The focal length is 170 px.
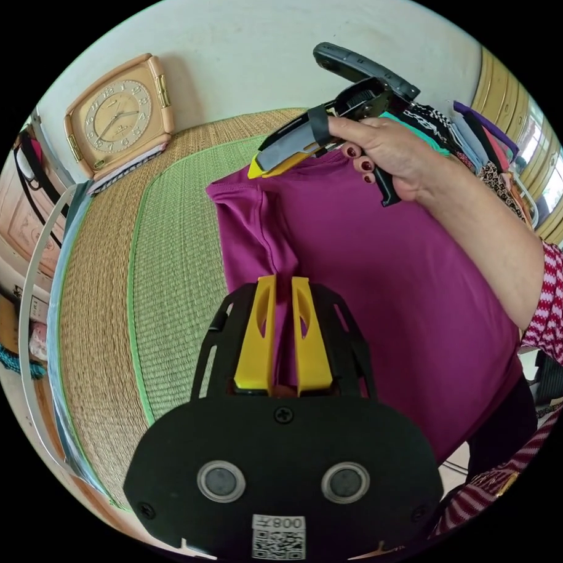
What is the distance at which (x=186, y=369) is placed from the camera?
17.9cm

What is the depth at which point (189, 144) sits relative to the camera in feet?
1.33

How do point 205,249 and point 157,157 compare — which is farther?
point 157,157

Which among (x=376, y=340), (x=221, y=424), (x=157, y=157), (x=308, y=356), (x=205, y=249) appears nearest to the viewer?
(x=221, y=424)

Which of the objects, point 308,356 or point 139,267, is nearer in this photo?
point 308,356

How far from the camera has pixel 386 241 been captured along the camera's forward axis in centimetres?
24.7

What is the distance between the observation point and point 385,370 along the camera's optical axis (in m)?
0.18

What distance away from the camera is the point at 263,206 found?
0.26 meters

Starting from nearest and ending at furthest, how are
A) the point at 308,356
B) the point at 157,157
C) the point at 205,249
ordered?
the point at 308,356, the point at 205,249, the point at 157,157

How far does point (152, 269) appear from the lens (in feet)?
0.77

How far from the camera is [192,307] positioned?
21.0 centimetres

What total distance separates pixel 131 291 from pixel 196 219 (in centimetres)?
16.3

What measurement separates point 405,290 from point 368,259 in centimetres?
7.4

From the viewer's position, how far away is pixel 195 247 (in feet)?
0.81

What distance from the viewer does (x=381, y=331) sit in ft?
0.64

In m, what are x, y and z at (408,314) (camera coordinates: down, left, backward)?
(0.046, -0.179, -0.203)

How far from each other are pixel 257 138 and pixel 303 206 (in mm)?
320

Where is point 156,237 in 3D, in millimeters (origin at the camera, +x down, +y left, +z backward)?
(-80, 226, -260)

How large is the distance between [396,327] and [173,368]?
0.969ft

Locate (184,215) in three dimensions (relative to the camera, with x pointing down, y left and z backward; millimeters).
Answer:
(-120, 178, -276)

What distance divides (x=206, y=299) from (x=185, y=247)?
99 mm

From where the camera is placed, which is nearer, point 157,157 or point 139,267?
point 139,267

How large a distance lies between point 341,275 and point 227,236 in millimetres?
173
